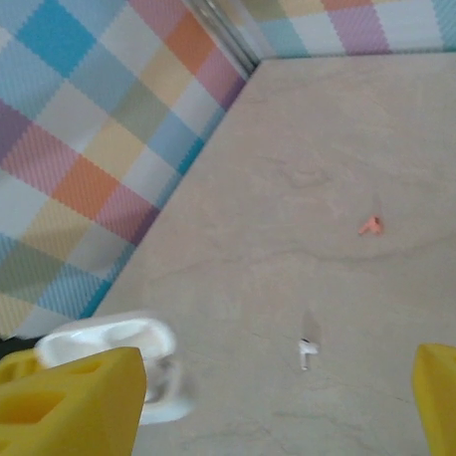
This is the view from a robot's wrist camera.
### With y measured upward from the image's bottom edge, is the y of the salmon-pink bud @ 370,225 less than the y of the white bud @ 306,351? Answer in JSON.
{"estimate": "no"}

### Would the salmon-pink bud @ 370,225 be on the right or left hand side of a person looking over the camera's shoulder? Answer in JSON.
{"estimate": "right"}

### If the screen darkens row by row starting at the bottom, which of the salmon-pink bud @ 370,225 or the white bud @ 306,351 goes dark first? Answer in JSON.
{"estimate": "the white bud"}

